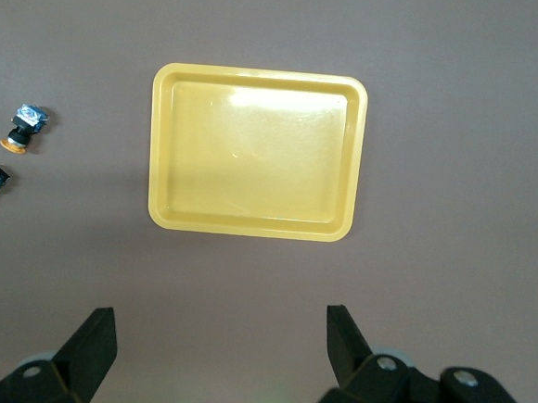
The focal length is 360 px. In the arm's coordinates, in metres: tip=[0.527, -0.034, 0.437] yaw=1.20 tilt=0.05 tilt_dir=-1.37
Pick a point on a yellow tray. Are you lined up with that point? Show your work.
Yellow tray: pixel (256, 148)
Going straight down, the gripper lands at: (247, 179)
Offset right in the image: about 0.016 m
Offset up in the image: about 0.052 m
Image right, in the arm's axes = (cos(yaw), sin(yaw)) = (cos(1.20), sin(1.20)) = (0.362, 0.932)
Image up, in the arm's axes = (-sin(yaw), cos(yaw)) = (-0.932, 0.362)
Move = offset right * image right + offset up * image up = 0.016 * (0.362, 0.932) + 0.052 * (-0.932, 0.362) = (-0.043, 0.034) m
New position = tip + move = (0.527, -0.034) + (-0.043, 0.034) = (0.484, 0.000) m
Distance to move = sqrt((-0.043)^2 + 0.034^2) = 0.055 m
Lined up (within 0.02 m)? 0.055 >= 0.02, so no
